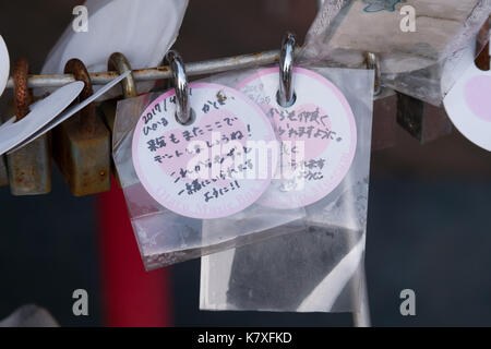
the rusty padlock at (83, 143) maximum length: 6 centimeters
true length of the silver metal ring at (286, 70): 3 centimeters
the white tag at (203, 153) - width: 6 centimeters
